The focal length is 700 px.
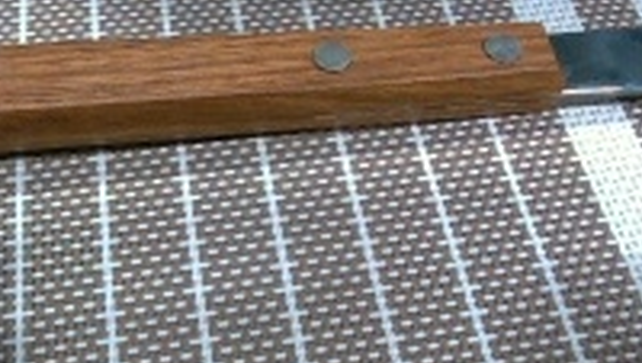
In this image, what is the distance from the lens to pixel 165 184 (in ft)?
0.35

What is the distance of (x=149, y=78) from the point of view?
0.10 m

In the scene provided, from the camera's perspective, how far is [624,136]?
0.393 ft

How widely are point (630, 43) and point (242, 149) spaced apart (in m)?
0.07

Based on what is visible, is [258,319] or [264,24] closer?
[258,319]

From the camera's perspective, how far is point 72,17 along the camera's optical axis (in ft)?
0.41

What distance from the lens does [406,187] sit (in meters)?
0.11

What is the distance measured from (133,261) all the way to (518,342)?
0.184 feet

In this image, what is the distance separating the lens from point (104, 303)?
0.315 feet

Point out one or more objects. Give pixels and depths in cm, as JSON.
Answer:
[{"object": "wooden-handled steel knife", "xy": [245, 88], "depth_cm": 10.5}]

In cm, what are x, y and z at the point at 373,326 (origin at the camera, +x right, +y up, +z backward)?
(0.7, -2.0, -9.8)

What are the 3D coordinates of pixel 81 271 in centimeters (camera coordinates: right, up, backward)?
(-3.5, -1.3, -9.8)

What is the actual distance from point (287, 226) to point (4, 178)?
0.04 metres

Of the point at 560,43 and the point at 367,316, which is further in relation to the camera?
the point at 560,43

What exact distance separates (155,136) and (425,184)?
0.140 feet

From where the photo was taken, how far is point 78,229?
0.10m

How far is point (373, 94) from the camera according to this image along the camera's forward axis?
0.11 meters

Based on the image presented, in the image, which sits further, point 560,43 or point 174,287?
point 560,43
